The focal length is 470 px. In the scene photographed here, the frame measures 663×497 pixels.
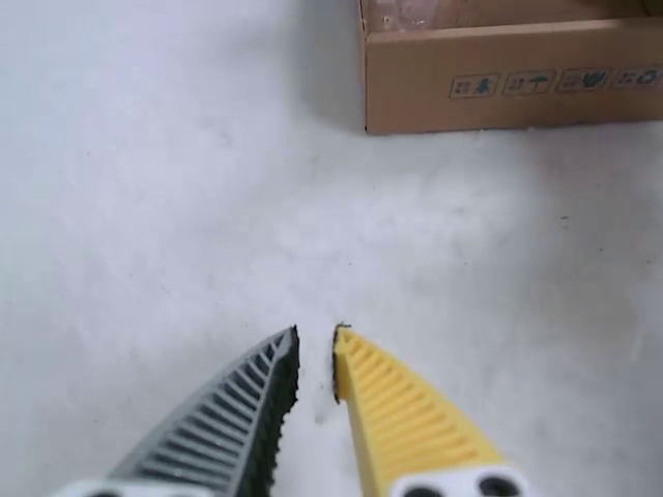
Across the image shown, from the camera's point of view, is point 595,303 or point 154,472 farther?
point 595,303

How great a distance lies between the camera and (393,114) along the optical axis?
0.212 m

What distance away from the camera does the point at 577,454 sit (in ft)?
0.513

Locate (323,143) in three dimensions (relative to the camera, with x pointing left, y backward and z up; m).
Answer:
(0.004, -0.223, 0.051)

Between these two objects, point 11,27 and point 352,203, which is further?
point 11,27

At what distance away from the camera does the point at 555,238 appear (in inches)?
7.60

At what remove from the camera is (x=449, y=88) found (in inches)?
7.76

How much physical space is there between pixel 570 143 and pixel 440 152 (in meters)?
0.059

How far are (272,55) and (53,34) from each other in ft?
0.442

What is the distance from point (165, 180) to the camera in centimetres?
21.9

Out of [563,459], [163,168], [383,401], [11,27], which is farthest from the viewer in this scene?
[11,27]

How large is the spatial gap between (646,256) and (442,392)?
3.96 inches

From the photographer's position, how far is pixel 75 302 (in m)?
0.193

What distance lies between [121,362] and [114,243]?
0.054 m

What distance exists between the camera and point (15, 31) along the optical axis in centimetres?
27.8

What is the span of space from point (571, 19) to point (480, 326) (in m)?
0.180

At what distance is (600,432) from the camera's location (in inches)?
6.26

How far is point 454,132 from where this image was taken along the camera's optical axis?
22.0cm

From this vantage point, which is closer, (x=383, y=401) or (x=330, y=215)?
(x=383, y=401)

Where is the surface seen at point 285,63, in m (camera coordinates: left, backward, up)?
(0.025, -0.250, 0.100)

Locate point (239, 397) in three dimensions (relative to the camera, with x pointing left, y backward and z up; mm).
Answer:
(19, -98, -31)

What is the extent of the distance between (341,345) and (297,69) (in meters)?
0.171

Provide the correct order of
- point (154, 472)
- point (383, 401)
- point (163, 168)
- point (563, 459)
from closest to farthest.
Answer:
1. point (154, 472)
2. point (383, 401)
3. point (563, 459)
4. point (163, 168)
